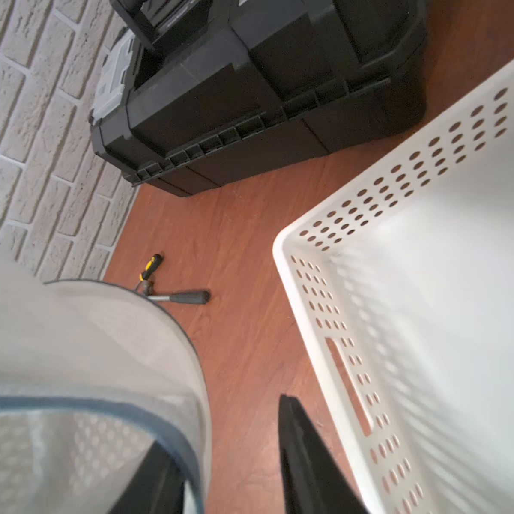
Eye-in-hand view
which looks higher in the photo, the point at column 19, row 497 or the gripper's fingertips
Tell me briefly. In the photo, the gripper's fingertips appear higher than the point at column 19, row 497.
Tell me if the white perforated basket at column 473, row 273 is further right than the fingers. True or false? true
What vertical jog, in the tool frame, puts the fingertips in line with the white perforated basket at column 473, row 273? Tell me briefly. The gripper should go 3.0 centimeters down.
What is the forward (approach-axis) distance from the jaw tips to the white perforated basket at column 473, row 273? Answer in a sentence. Only counting the approach direction, the white perforated basket at column 473, row 273 is forward of the fingertip plane by 13.8 centimeters.
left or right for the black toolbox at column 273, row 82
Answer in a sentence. Aligning the TCP with the black toolbox at column 273, row 82 requires a shift to the right.
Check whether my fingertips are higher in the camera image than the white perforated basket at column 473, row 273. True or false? False.
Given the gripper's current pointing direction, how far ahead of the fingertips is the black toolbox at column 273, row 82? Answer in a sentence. The black toolbox at column 273, row 82 lies ahead of the gripper tips, along the gripper axis, by 22.5 centimeters.
